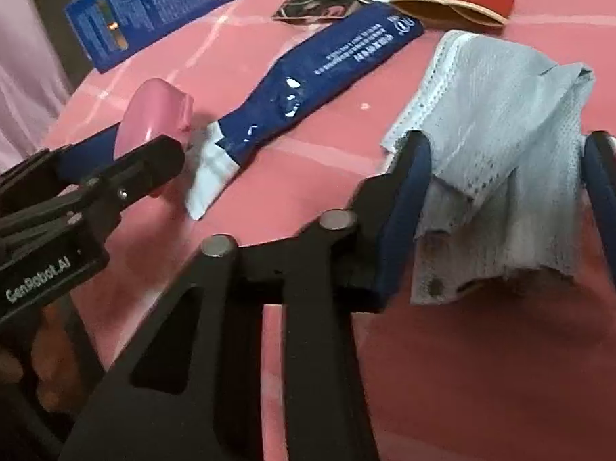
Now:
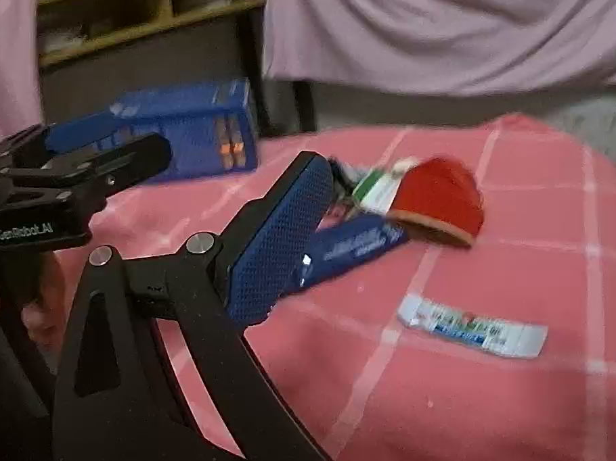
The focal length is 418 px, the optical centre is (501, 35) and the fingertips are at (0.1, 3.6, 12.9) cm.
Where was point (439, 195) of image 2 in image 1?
out of view
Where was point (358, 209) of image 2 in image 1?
[357, 4]
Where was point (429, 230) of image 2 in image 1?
[447, 13]
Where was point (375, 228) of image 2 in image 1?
[379, 23]
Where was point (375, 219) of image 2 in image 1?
[378, 11]
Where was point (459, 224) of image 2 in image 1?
[485, 3]
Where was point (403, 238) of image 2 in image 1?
[415, 30]
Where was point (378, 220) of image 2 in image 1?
[382, 11]
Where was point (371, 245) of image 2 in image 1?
[376, 43]
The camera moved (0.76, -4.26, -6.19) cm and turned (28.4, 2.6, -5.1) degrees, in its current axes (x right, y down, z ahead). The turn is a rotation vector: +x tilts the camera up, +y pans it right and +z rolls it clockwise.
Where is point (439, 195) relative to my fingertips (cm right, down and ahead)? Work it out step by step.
Same point in image 1: out of view, so can't triangulate
Estimated depth ≈ 28.3 cm
Right of the camera ≈ -4.4 cm
Down from the camera ≈ 11.5 cm
Offset = (right, down, depth) − fingertips = (-4.4, 11.5, 28.3) − (0.1, 3.6, 12.9) = (-4.5, 7.9, 15.4) cm
Between the fingers? no
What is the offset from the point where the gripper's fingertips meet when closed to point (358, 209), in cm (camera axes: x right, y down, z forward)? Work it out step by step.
Same point in image 1: (357, 4)
Lens distortion: too large to triangulate
Estimated depth ≈ 28.8 cm
Right of the camera ≈ -11.0 cm
Down from the camera ≈ 13.4 cm
Offset = (right, down, depth) − fingertips = (-11.0, 13.4, 28.8) − (0.1, 3.6, 12.9) = (-11.1, 9.8, 15.9) cm
Between the fingers? no
